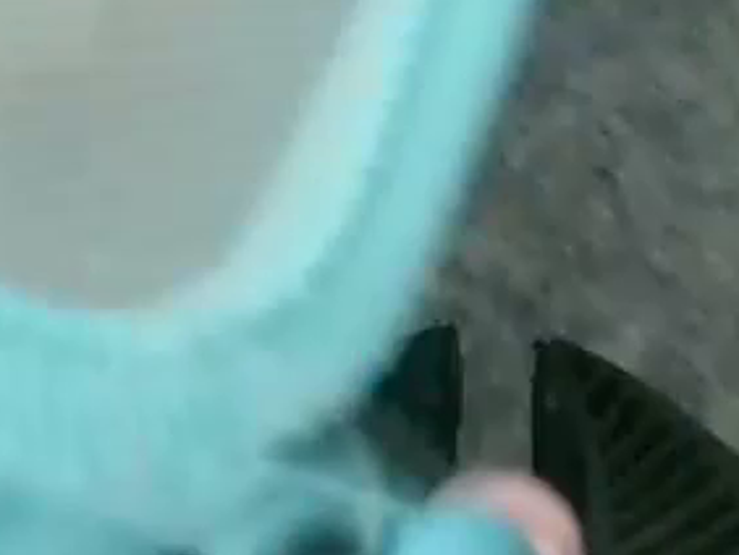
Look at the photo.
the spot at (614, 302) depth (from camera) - 0.18 m
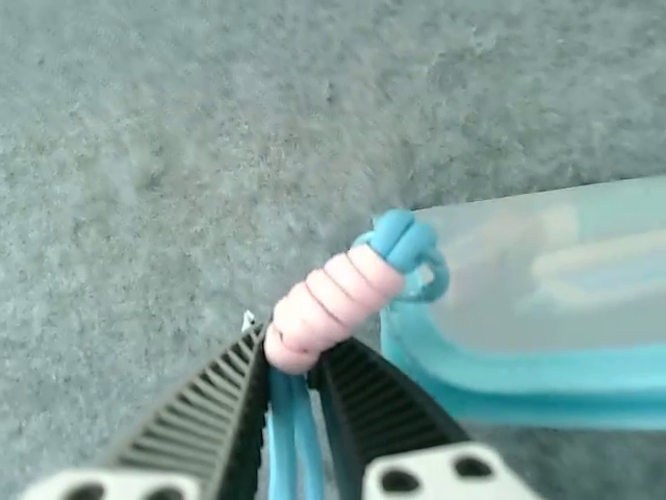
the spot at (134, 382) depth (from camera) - 0.22 m
